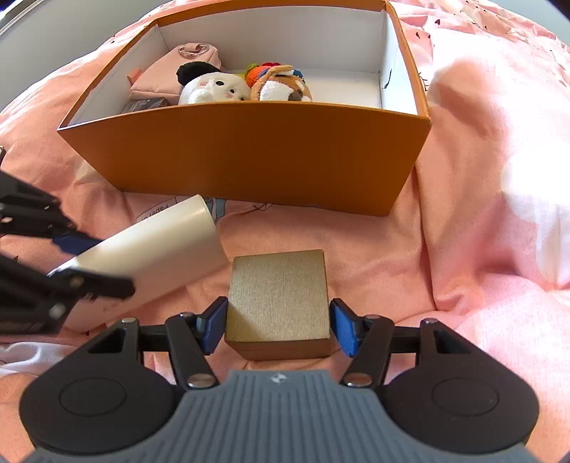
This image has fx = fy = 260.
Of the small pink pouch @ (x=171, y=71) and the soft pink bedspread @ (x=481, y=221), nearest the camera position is the soft pink bedspread.
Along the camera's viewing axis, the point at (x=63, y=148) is 8.6in out.
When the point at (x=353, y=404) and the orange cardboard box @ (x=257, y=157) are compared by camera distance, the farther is the orange cardboard box @ (x=257, y=157).
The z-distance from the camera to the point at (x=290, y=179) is 7.6in.
